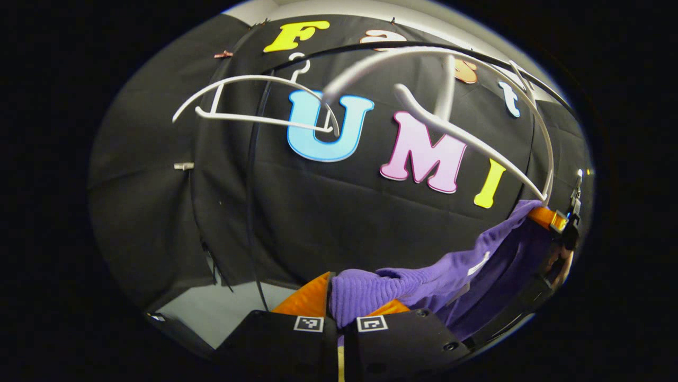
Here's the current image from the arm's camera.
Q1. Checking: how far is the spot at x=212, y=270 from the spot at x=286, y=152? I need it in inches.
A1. Just about 39.5 inches.

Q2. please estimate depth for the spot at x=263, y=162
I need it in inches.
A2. Around 25.0 inches.

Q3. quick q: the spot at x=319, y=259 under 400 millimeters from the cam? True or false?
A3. False

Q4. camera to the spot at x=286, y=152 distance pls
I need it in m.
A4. That's 0.617 meters.

